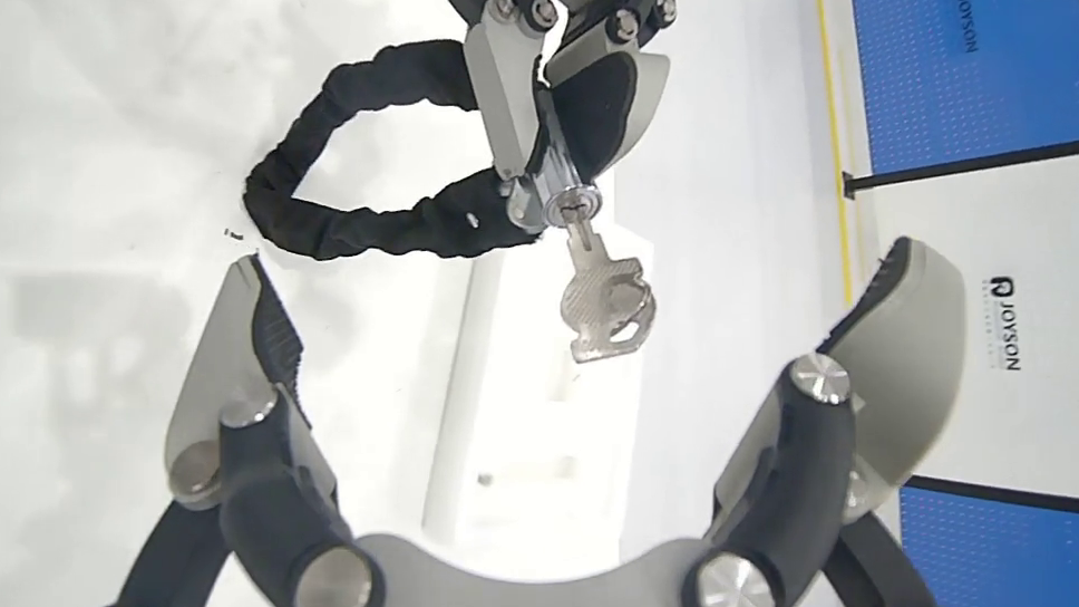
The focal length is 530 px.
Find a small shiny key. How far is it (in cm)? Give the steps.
Position in the image: (609, 302)
Opposite edges: (565, 291), (651, 291)
Apparent size = 651 - 565 = 86 px
Physical size ≈ 2.5 cm
Depth = focal length · physical size / apparent size = 530 · 2.5 / 86 = 15.4 cm
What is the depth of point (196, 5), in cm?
35.1
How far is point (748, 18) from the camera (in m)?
2.332
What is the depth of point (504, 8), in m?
0.162
